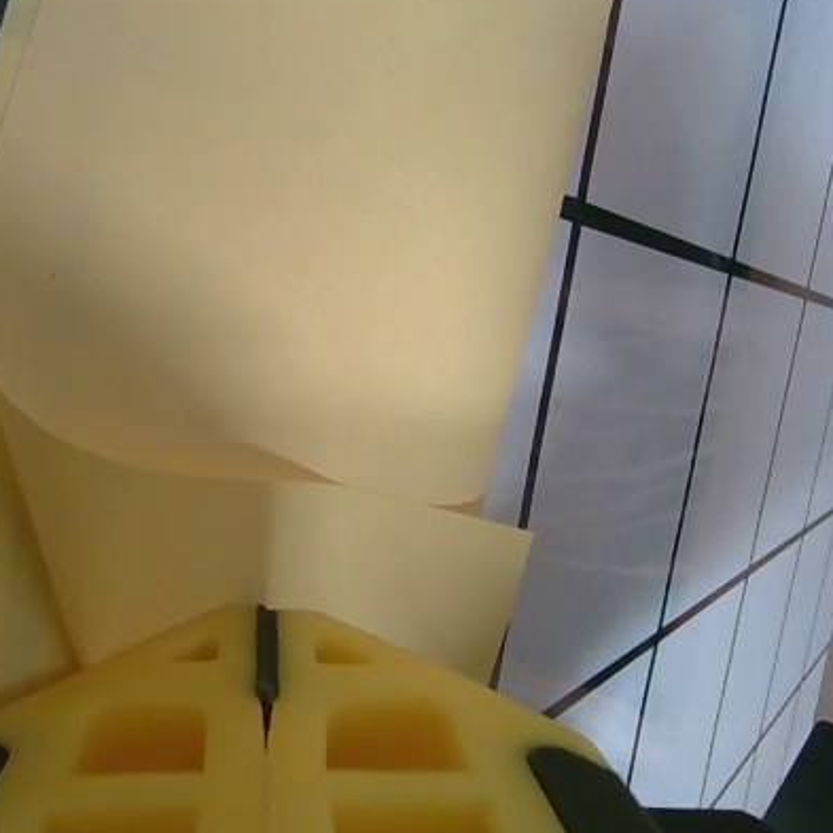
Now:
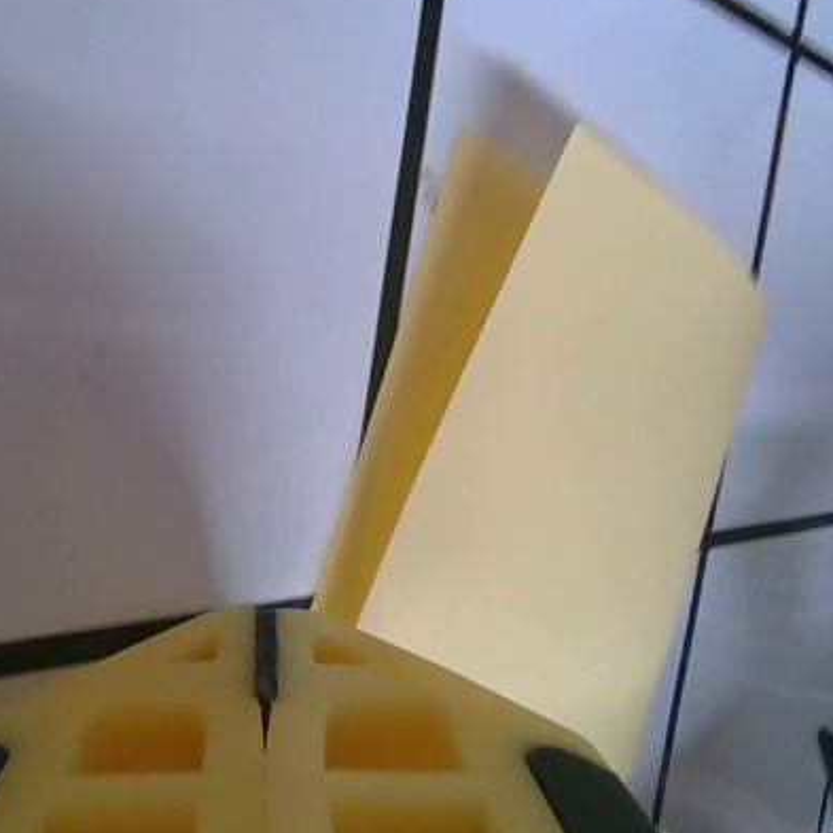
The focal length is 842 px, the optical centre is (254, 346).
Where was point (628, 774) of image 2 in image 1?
[490, 492]
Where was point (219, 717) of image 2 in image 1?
on the gripper
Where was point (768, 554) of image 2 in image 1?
[636, 264]
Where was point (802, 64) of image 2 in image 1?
out of view
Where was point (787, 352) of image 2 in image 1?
[664, 10]
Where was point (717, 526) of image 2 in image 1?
[590, 199]
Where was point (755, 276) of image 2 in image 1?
out of view
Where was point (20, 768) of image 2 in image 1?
on the gripper
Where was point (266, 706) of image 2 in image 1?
on the gripper
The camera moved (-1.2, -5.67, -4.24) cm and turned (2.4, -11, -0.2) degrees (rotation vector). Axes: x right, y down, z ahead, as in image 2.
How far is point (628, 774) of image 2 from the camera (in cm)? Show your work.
Match in image 1: (490, 492)
Lens distortion: small
With the camera's turn undone = (490, 492) rotated by (-2.4, 11, 0.2) degrees = (679, 543)
Parallax in y = 543 − 774 = -231 px
Pixels from centre = 543 − 346 = 197 px
Depth = (focal length × move down − pixels from centre × move ahead) ÷ parallax = (842 × (-5.67) − 197 × (-4.24)) ÷ (-231) = (-4774.14 − (-835.28)) ÷ (-231) = -3938.86 ÷ (-231) = 17.1 cm
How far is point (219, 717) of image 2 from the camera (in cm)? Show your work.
Match in image 1: it moves with the camera, so can't triangulate
Depth by eye ≈ 6.8 cm
